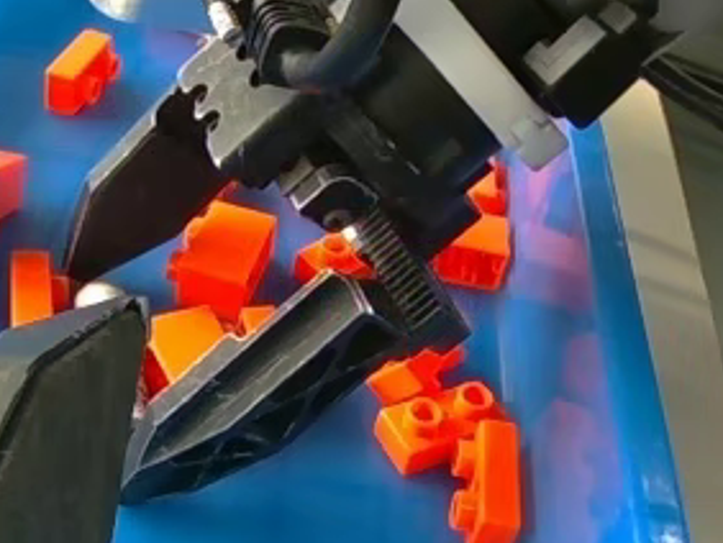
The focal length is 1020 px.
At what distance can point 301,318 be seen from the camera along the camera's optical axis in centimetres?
19.8

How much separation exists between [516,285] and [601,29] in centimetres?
11.3

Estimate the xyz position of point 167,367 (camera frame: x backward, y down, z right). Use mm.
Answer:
(-238, 22, -45)

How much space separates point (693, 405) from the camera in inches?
11.41

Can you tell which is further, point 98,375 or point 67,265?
point 67,265

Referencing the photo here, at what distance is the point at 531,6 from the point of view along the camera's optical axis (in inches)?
7.82

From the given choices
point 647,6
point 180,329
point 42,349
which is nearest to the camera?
point 42,349

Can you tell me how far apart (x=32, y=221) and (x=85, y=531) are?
21.2cm

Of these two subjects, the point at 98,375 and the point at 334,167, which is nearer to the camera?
the point at 98,375

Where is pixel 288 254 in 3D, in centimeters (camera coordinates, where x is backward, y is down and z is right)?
(-29.8, -0.5, -2.1)

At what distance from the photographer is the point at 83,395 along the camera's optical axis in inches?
3.40

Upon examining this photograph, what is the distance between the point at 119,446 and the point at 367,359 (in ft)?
0.345

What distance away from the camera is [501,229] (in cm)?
30.8

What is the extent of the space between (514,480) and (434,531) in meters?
0.022

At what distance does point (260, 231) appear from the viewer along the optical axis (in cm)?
28.1

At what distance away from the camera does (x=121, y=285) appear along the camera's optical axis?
0.272 m

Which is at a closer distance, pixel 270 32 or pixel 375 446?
pixel 270 32

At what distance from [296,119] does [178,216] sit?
0.078m

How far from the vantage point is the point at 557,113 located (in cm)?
20.4

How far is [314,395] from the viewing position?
0.667ft

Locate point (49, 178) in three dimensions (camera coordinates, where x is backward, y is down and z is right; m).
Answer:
(-0.301, -0.027, -0.091)

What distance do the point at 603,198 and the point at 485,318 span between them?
0.188 ft

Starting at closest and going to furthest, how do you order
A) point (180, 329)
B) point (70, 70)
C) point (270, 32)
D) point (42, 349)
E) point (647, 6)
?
1. point (42, 349)
2. point (270, 32)
3. point (647, 6)
4. point (180, 329)
5. point (70, 70)
